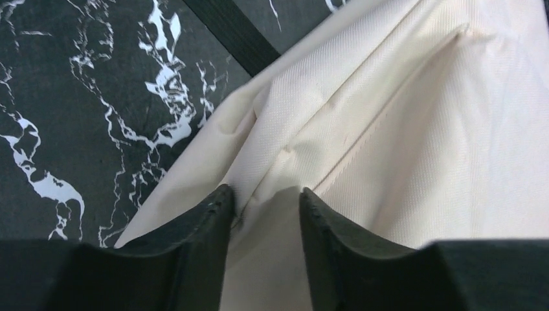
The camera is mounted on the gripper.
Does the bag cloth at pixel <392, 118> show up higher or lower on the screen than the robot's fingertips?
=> Higher.
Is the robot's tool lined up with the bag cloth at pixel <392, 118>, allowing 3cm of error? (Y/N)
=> N.
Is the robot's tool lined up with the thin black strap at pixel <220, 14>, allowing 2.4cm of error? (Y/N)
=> N.
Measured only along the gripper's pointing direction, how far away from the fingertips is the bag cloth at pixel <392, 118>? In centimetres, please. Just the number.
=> 4.1
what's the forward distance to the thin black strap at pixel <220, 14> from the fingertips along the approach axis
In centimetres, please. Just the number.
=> 11.1
